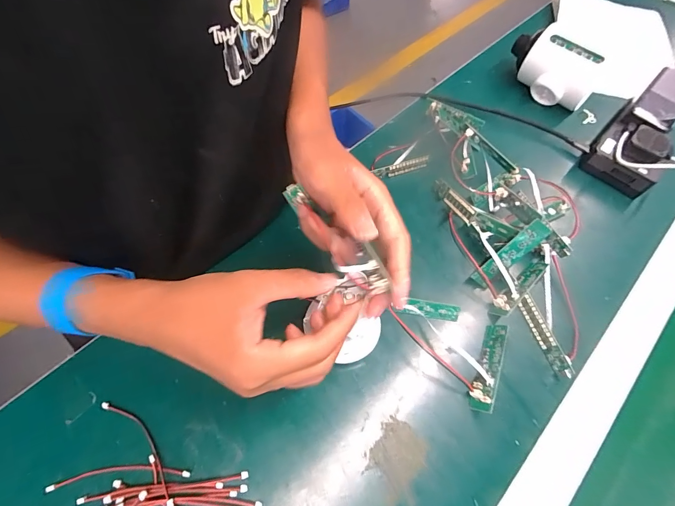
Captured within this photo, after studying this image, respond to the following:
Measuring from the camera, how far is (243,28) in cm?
21.1

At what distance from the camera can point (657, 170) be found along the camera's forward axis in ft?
1.314

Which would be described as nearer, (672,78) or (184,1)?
(184,1)

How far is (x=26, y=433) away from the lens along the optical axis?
28.9cm

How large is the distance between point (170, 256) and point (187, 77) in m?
0.138

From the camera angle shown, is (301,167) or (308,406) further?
(308,406)

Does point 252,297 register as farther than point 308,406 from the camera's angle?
No

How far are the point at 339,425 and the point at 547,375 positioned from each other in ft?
0.661

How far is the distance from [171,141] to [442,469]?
12.83 inches

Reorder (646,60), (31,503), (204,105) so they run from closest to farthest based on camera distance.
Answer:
(204,105)
(31,503)
(646,60)

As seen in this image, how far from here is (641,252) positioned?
387 mm

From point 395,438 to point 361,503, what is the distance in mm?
55

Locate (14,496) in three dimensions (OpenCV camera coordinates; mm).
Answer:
(-253, 191, 267)

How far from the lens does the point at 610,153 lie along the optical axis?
1.392 feet

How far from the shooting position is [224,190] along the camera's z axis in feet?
0.917

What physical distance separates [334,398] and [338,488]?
67 millimetres

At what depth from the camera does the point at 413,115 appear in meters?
0.495

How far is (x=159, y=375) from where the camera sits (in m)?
0.307

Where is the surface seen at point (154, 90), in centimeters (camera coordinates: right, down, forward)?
(-10.6, -9.4, 20.1)

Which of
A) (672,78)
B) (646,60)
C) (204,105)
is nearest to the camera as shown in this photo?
(204,105)

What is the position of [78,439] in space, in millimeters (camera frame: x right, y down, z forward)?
(-215, 155, 285)

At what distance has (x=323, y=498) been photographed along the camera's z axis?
0.895 ft

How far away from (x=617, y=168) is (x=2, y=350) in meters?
1.809
